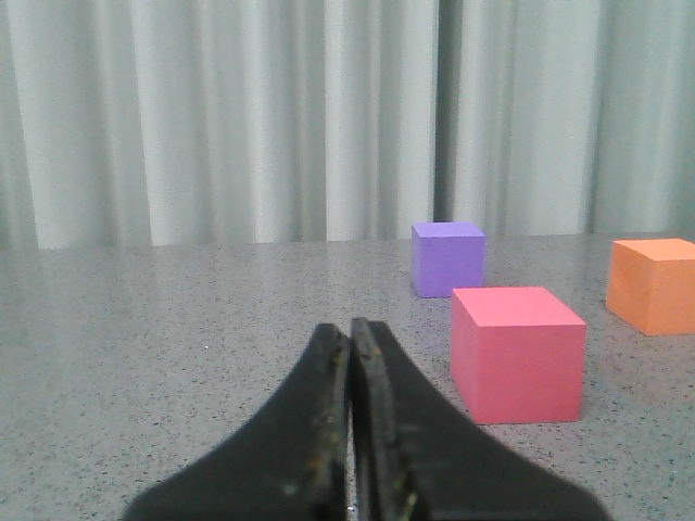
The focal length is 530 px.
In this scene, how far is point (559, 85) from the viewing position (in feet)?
2.296

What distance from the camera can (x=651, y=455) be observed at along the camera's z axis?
0.277m

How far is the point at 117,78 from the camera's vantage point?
67.7 cm

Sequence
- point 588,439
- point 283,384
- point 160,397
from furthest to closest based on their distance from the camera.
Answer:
1. point 160,397
2. point 588,439
3. point 283,384

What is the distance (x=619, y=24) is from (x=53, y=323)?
2.435 feet

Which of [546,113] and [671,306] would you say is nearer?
[671,306]

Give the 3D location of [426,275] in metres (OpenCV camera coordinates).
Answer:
(0.073, 0.036, 0.498)

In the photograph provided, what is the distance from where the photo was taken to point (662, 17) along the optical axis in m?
0.685

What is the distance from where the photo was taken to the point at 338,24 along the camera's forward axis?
651 mm

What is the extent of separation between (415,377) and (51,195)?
2.360ft

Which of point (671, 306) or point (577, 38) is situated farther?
point (577, 38)

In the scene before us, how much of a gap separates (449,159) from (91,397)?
21.04 inches

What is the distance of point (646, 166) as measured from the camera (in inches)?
28.97

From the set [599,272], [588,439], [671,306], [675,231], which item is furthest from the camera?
[675,231]

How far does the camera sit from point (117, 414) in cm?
32.1

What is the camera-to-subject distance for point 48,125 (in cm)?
66.7

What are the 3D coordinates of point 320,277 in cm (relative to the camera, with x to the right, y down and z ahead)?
(-2.9, 4.4, 56.7)

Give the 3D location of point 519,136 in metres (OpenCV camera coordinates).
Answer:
(0.234, -0.137, 0.730)

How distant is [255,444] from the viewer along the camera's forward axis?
6.5 cm

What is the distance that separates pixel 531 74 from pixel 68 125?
23.62 inches

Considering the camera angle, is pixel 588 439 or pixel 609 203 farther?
pixel 609 203

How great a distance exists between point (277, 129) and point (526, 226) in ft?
1.216

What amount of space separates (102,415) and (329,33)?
50.8cm
